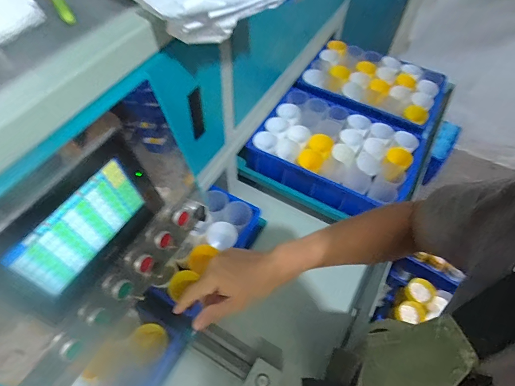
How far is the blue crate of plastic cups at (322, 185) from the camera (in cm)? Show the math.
Endpoints: (251, 137), (403, 199)
Physical size ≈ 44.6 cm
Size in the image = √((403 - 251)² + (199 - 137)²) = 164 px
Focal length ≈ 330 px
Distance from the camera = focal length × physical size / size in the image = 330 × 44.6 / 164 = 89.7 cm
